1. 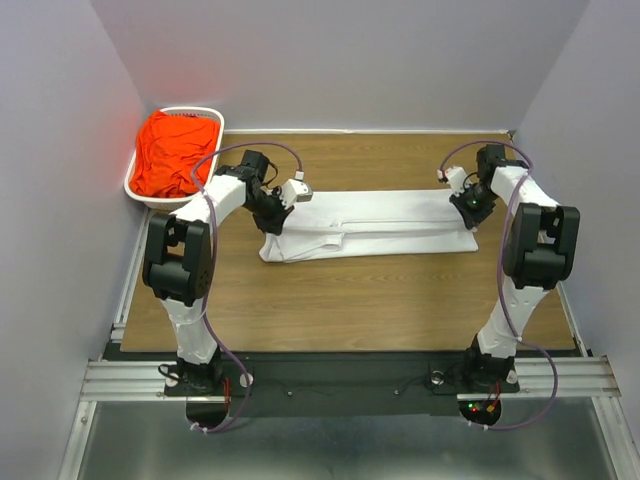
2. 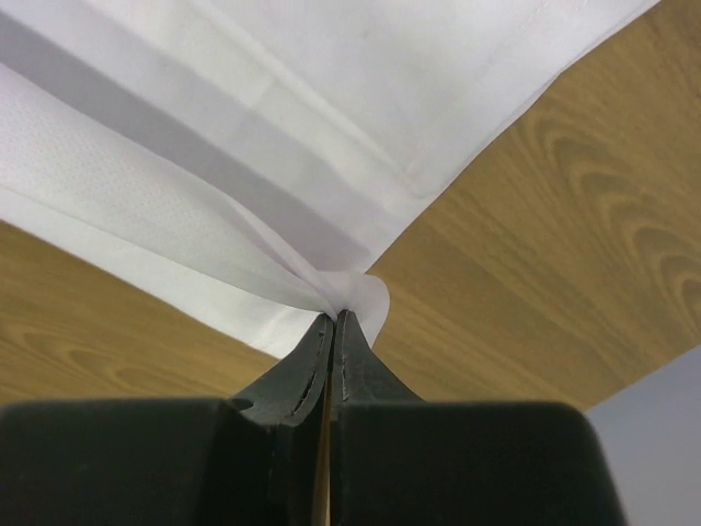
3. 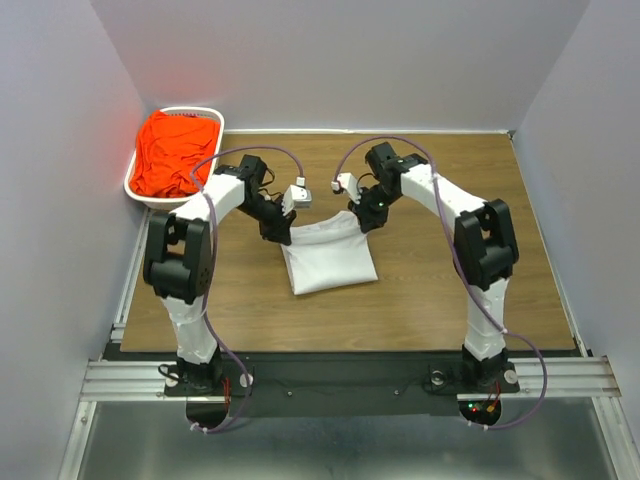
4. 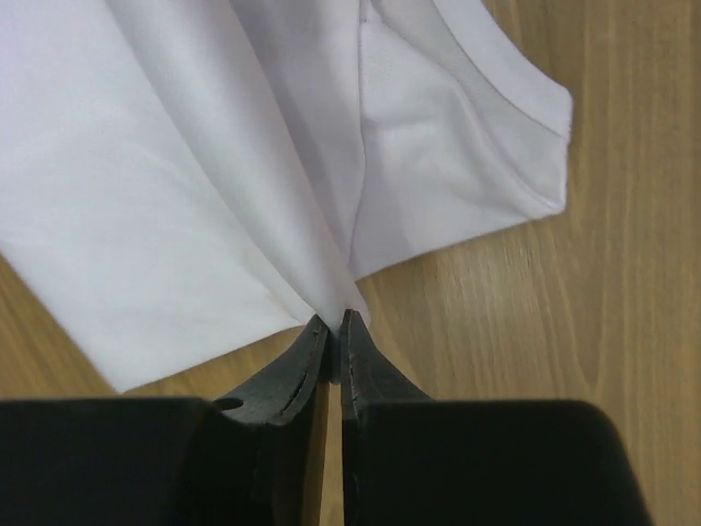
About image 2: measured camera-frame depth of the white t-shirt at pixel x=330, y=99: 0.148 m
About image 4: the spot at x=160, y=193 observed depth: 0.183 m
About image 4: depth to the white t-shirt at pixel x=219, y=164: 0.163 m
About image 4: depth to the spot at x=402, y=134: 0.166 m
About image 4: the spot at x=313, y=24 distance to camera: 0.152 m
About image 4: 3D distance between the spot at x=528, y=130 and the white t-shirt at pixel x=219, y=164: 0.117 m
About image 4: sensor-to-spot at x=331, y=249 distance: 0.167 m
